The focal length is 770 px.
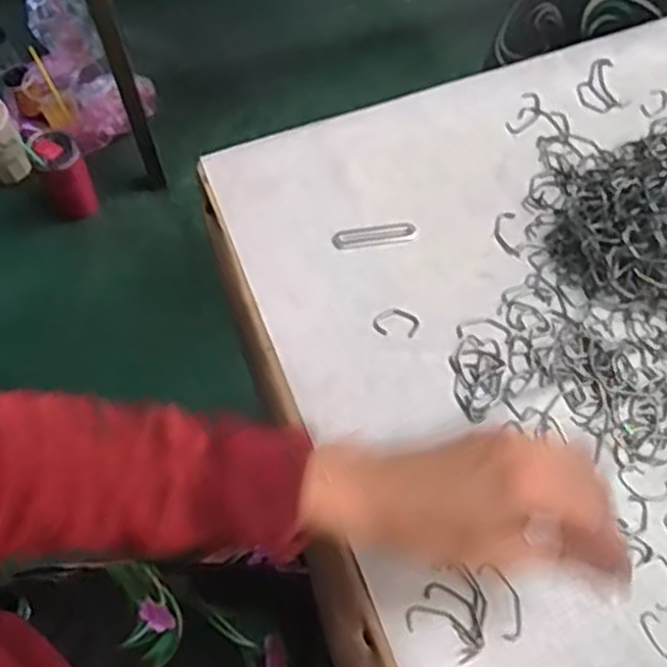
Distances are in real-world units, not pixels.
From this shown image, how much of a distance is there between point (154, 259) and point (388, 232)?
988mm

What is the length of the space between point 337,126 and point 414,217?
0.314 feet

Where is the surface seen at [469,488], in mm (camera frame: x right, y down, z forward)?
(60, 68, 339)

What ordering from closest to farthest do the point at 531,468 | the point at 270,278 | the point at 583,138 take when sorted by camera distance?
1. the point at 531,468
2. the point at 270,278
3. the point at 583,138

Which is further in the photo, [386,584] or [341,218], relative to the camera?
[341,218]

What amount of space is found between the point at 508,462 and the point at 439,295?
20.5 centimetres

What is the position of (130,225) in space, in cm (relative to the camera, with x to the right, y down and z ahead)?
(-38.6, -20.7, 145.5)

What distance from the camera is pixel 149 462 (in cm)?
36.0

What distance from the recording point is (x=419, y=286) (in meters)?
0.531

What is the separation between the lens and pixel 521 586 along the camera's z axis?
0.453m

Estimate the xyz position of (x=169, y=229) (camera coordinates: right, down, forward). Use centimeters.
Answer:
(-31.1, -19.8, 144.8)

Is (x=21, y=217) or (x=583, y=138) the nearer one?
(x=583, y=138)

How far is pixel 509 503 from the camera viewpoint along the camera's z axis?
332 millimetres

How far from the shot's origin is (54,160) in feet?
4.266

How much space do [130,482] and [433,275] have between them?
0.872 ft

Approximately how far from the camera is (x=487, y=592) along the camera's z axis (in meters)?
0.450

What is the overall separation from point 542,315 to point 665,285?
8.3 centimetres

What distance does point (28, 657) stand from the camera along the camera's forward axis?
44.5cm

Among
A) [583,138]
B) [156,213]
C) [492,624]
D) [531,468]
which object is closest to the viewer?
[531,468]

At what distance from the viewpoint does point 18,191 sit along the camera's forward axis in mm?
1471

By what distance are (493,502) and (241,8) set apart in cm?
154.0

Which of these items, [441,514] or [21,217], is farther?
[21,217]

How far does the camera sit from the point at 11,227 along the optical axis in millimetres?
1472
